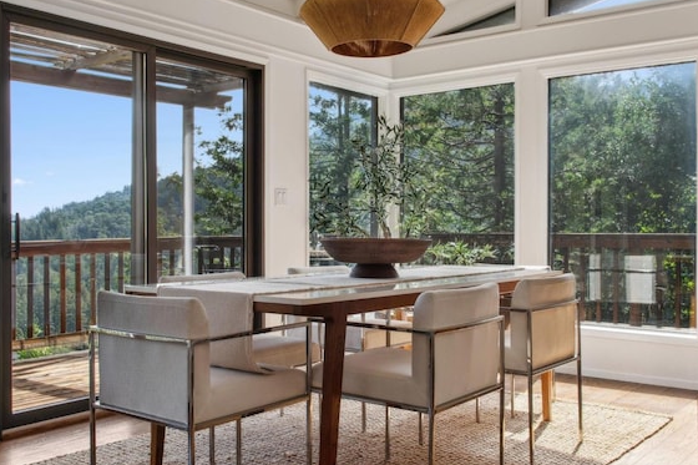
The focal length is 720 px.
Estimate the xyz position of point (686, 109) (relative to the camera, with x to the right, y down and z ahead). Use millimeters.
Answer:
(2257, -826, 4832)

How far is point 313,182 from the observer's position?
5.54 m

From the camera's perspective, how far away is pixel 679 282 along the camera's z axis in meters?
4.85

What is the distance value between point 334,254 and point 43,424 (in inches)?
73.1

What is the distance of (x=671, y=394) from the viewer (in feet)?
15.0

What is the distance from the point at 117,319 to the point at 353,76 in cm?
391

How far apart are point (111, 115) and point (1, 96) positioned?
655 millimetres

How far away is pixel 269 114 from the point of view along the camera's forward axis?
5.13 meters

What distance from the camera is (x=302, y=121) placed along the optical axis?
5.43 meters

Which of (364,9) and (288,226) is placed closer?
(364,9)

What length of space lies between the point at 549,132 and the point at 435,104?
1072 millimetres

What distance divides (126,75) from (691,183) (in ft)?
12.1

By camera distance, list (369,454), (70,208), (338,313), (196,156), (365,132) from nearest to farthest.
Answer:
(338,313)
(369,454)
(70,208)
(196,156)
(365,132)

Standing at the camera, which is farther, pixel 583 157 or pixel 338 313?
pixel 583 157

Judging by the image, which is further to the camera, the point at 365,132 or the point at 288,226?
the point at 365,132

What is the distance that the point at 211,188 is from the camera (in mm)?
4752

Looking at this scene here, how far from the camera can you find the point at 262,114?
5.09m

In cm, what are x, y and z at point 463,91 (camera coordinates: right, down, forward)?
(94, -116, 591)

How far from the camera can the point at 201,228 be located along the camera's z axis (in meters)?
4.67

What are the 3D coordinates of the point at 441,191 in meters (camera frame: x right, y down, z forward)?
(0.77, -0.34, 6.01)

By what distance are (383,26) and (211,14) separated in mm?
2049

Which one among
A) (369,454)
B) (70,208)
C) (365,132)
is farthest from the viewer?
(365,132)

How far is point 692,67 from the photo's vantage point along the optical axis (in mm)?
4808
